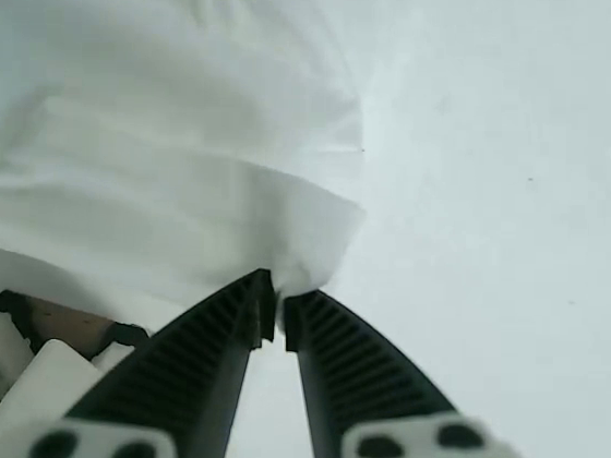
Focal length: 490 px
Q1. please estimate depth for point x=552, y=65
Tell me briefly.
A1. Approximately 14.5 cm.

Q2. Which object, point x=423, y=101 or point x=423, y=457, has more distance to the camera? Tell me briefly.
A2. Probably point x=423, y=101.

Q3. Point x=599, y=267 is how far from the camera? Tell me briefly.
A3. Roughly 17.6 cm from the viewpoint.

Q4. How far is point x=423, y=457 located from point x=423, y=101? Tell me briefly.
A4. About 11.1 cm, straight-line.

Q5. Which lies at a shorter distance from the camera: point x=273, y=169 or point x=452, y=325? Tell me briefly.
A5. Point x=273, y=169 is closer.

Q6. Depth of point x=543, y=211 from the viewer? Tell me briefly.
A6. Point x=543, y=211 sits about 16.7 cm away.

